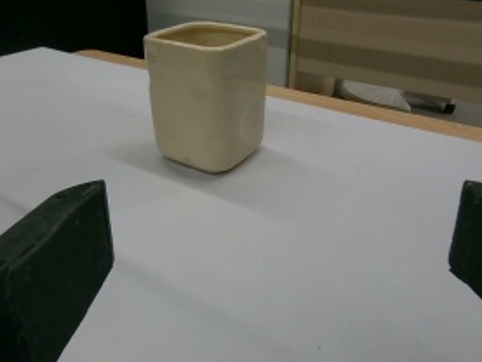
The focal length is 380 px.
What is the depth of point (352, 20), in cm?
137.2
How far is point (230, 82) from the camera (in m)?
0.281
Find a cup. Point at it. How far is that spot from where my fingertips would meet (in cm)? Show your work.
Where the fingertips would meet: pixel (276, 193), depth: about 11.2 cm
Cup: pixel (207, 94), depth: about 27.9 cm
Ahead = object depth - fingertip depth = 27.9 - 11.2 = 16.7 cm
Right of the fingertips: about -3.7 cm
Down from the fingertips: about -6.3 cm
Total distance = sqrt(ahead^2 + right^2 + down^2) = sqrt(16.7^2 + (-3.7)^2 + (-6.3)^2) = 18.2 cm
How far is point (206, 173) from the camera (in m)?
0.324
